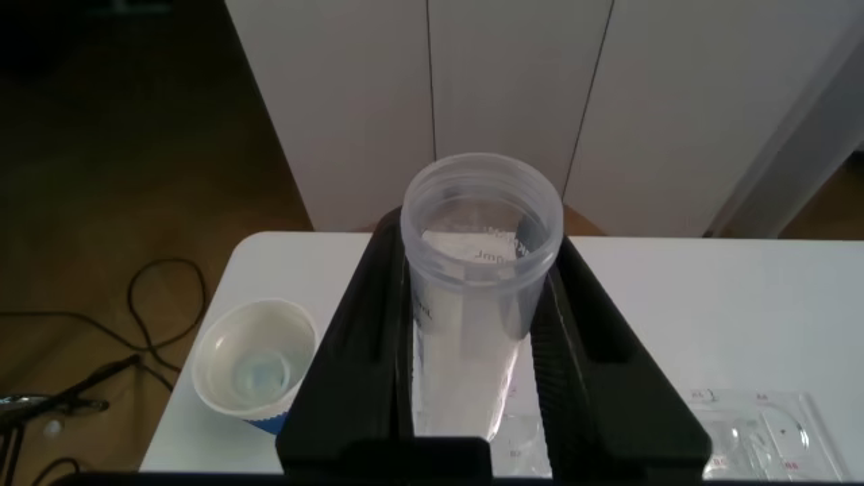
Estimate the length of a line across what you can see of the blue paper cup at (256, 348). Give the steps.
True span ≈ 7.3 cm
Opposite edges: (226, 414), (279, 300)
Apparent span = √((279 - 226)² + (414 - 300)²) = 126 px
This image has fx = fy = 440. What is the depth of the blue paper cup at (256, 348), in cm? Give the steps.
Depth = focal length × true span / apparent span = 440 × 7.3 / 126 = 25.5 cm
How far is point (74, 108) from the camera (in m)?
2.023
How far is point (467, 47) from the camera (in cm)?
99.8
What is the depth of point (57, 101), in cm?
206.4
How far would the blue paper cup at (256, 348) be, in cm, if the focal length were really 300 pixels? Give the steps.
Depth = focal length × true span / apparent span = 300 × 7.3 / 126 = 17.4 cm
